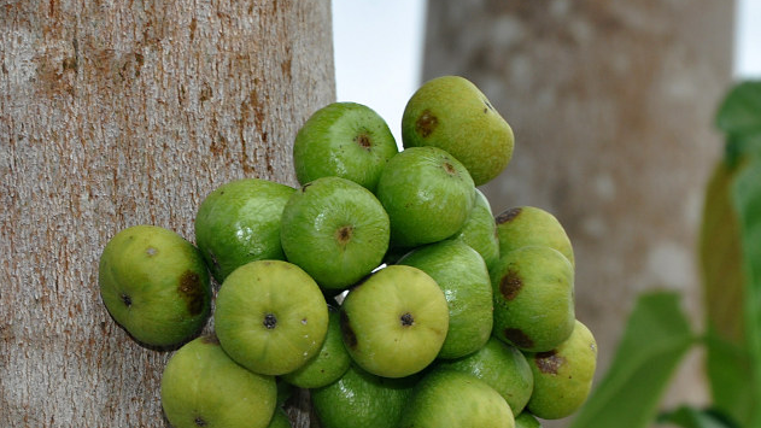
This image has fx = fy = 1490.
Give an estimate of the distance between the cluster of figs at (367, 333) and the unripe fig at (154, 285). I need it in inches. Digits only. 2.3
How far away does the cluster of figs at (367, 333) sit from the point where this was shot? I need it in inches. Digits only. 15.9
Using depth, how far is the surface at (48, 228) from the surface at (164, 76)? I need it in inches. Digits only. 2.3
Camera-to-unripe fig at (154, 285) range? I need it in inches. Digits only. 15.9
